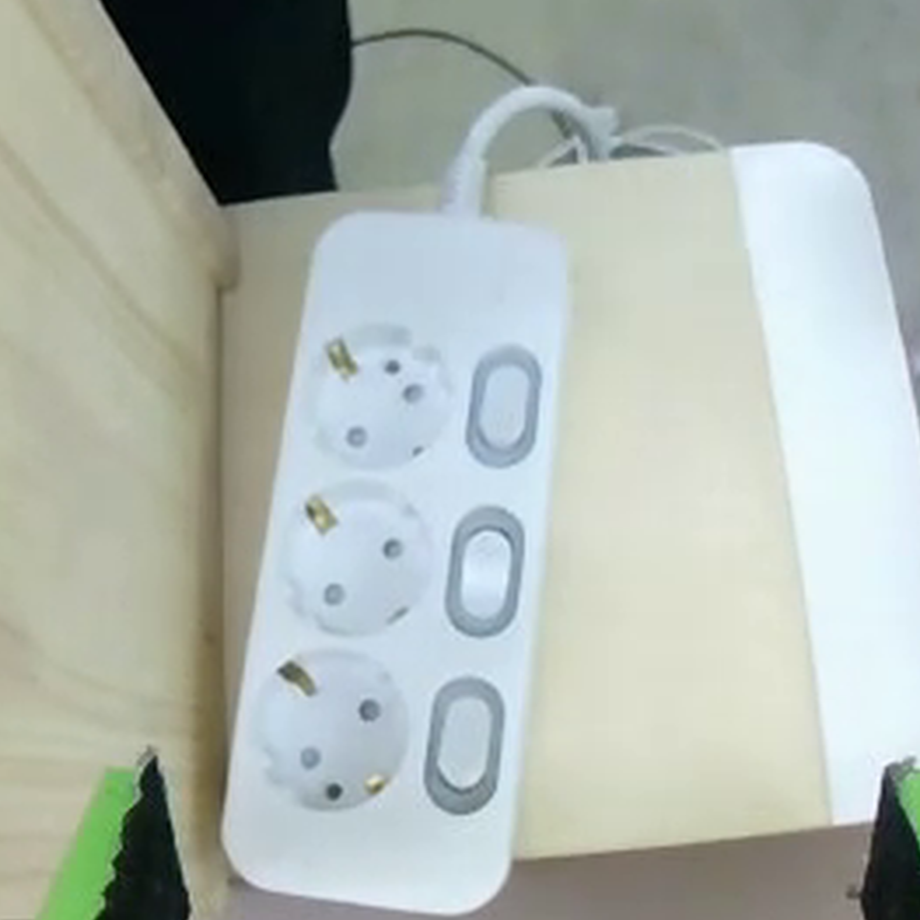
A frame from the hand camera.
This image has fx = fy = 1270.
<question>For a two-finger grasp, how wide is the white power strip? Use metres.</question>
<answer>0.070 metres</answer>
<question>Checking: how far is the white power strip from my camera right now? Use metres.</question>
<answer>0.304 metres</answer>
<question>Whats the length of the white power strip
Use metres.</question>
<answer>0.174 metres</answer>
